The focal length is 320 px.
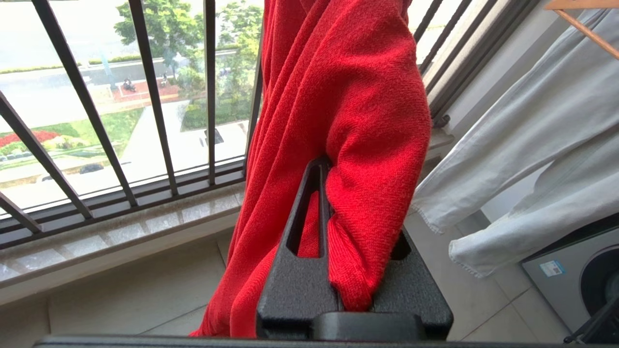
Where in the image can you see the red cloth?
(367, 121)

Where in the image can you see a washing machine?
[580,275]

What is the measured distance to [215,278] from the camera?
4.036 feet
